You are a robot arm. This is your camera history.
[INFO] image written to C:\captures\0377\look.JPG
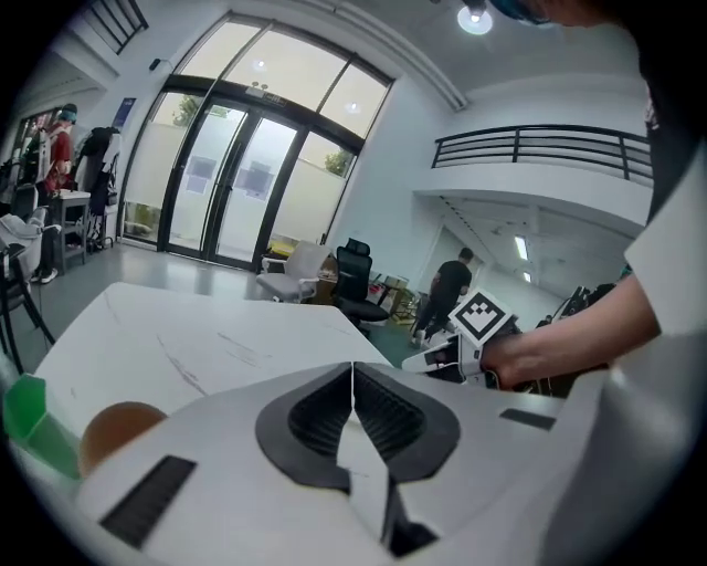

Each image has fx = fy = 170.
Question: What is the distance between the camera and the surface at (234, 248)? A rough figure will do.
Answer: roughly 7 feet

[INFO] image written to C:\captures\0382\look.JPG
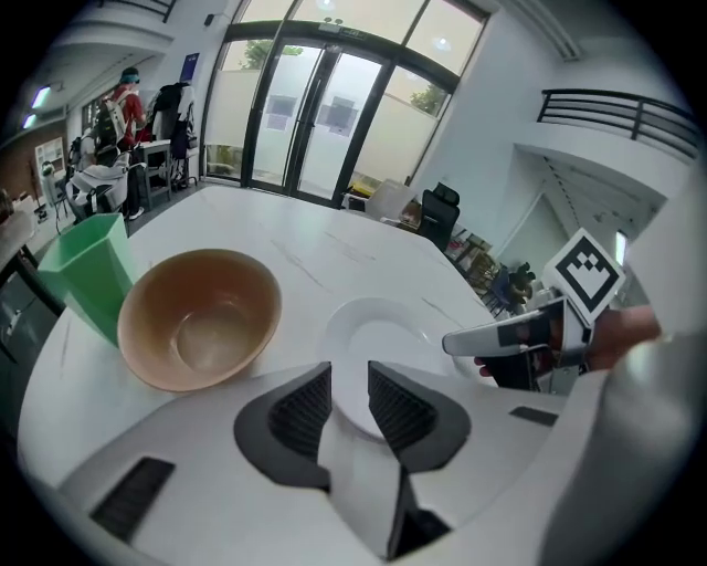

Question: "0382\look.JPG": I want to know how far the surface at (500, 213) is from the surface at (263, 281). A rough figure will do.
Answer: roughly 12 feet

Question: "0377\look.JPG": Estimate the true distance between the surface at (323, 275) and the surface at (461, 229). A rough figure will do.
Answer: roughly 13 feet

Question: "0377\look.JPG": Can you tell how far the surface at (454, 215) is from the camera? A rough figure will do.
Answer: roughly 12 feet

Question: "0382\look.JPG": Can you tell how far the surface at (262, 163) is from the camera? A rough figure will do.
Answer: roughly 7 feet

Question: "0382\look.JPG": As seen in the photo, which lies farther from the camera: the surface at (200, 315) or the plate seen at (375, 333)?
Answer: the plate seen at (375, 333)

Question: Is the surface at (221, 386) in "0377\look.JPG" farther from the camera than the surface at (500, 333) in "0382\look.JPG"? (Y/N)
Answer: Y

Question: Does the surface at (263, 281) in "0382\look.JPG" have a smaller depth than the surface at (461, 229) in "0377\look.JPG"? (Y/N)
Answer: Y

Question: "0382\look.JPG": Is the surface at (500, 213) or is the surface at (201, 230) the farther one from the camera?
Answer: the surface at (500, 213)

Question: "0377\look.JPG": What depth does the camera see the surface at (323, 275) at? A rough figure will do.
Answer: roughly 7 feet

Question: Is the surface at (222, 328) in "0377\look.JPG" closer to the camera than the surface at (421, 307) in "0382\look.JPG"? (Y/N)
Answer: N

